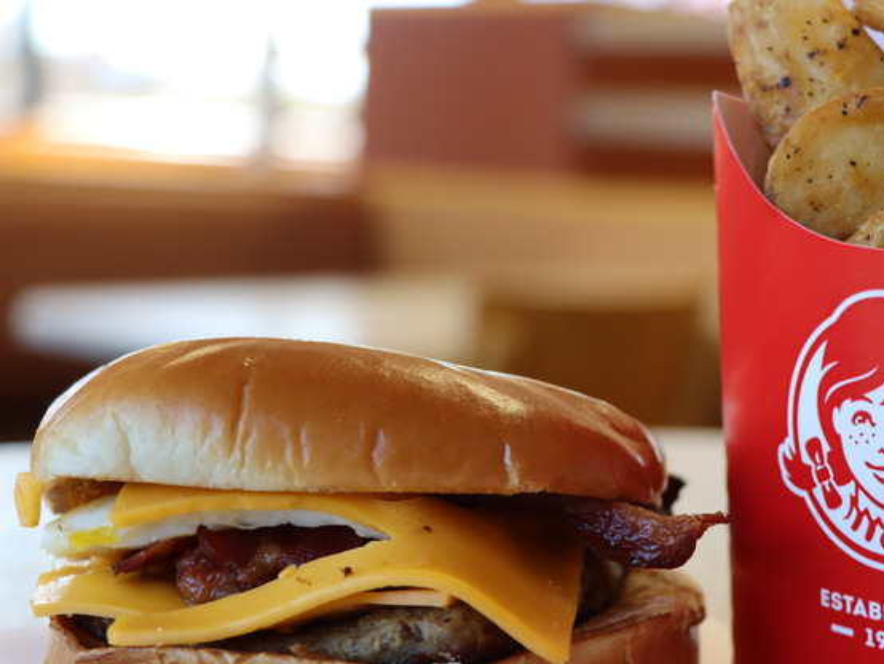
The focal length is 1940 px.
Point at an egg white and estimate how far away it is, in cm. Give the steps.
Position in the image: (136, 537)
Endpoints: (43, 533), (385, 537)
Span in pixels = sqrt((385 - 43)^2 + (537 - 533)^2) = 342 px
Real span ≈ 5.9 cm
Distance = focal length * real span / span in pixels = 1940 * 5.9 / 342 = 33.5 cm
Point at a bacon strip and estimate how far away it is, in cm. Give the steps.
Position in the image: (295, 543)
Endpoints: (114, 567), (726, 519)
Span in pixels = sqrt((726 - 114)^2 + (567 - 519)^2) = 614 px
Real span ≈ 10.6 cm
Distance = focal length * real span / span in pixels = 1940 * 10.6 / 614 = 33.5 cm
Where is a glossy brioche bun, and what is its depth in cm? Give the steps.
Position in the image: (339, 425)
Endpoints: (51, 411), (659, 449)
Span in pixels = sqrt((659 - 51)^2 + (449 - 411)^2) = 609 px
Real span ≈ 10.1 cm
Distance = focal length * real span / span in pixels = 1940 * 10.1 / 609 = 32.2 cm
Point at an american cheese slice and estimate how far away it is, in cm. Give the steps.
Position in the image: (412, 557)
Endpoints: (39, 591), (580, 562)
Span in pixels = sqrt((580 - 39)^2 + (591 - 562)^2) = 542 px
Real span ≈ 9.1 cm
Distance = focal length * real span / span in pixels = 1940 * 9.1 / 542 = 32.6 cm
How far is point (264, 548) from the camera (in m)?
0.33
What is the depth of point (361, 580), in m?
0.32
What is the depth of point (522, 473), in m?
0.33
